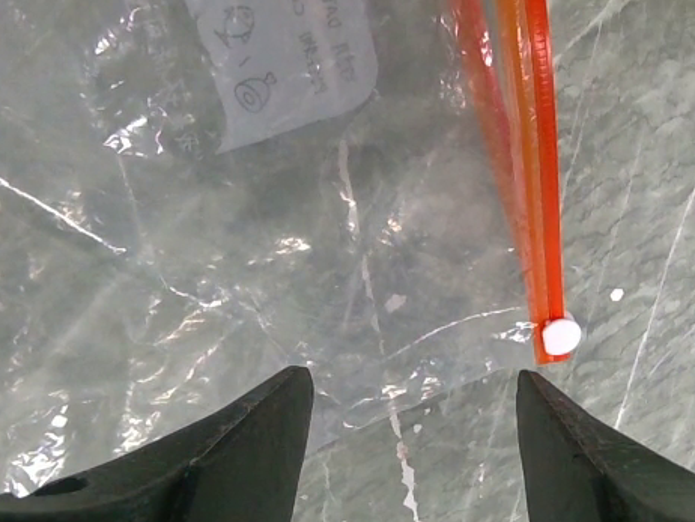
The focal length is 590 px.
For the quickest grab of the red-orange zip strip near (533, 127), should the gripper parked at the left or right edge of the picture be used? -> right
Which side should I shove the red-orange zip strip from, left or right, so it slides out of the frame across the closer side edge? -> left
